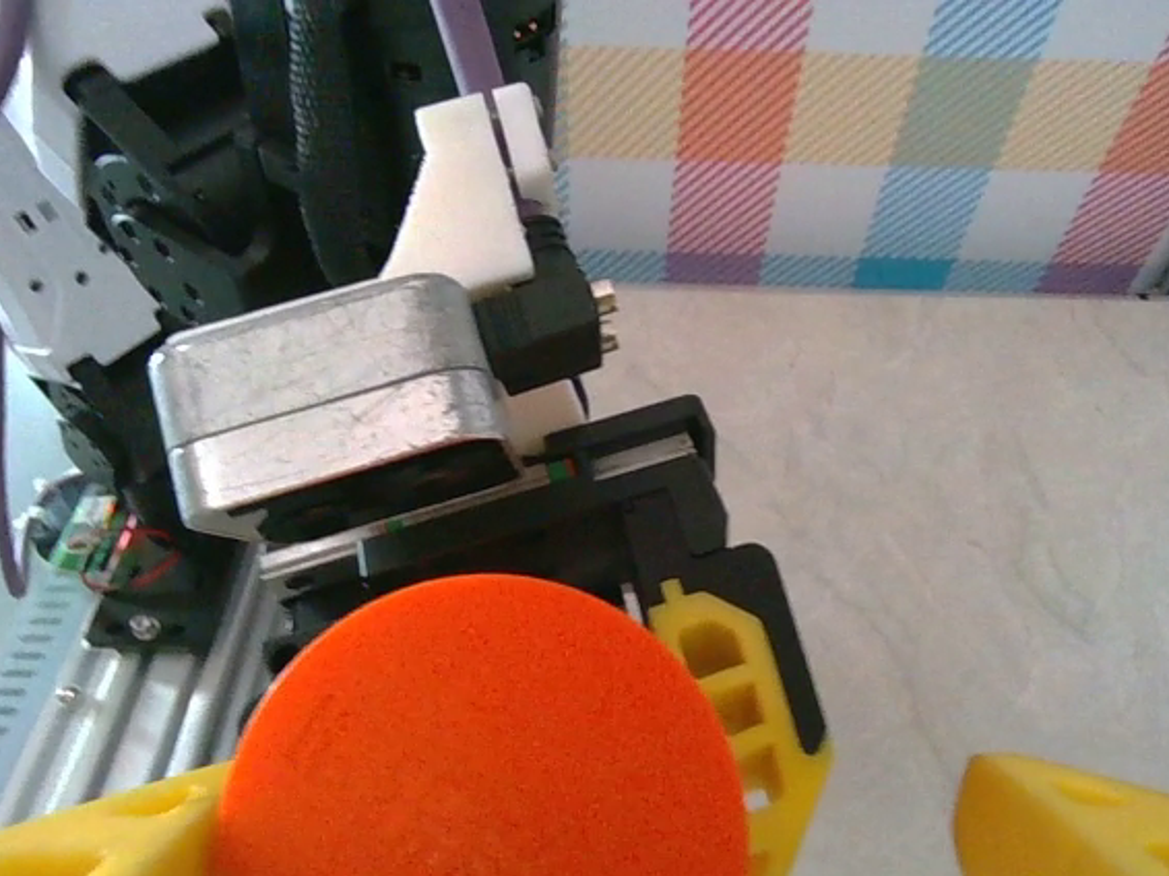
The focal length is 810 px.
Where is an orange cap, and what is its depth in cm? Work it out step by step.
Pixel: (484, 786)
Edge pixels: (228, 784), (738, 784)
Size in pixels = 738 - 228 = 510 px
Real size ≈ 4.7 cm
Depth = focal length * real size / size in pixels = 810 * 4.7 / 510 = 7.5 cm
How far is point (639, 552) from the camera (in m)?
0.15
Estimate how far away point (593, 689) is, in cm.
7.7
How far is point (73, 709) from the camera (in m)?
0.43
